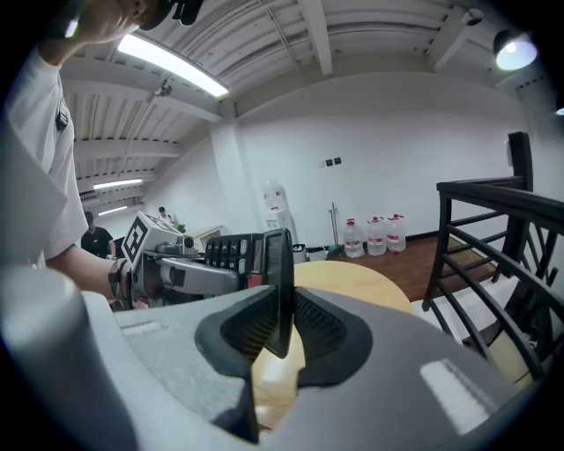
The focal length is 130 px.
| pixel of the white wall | x=397, y=149 |
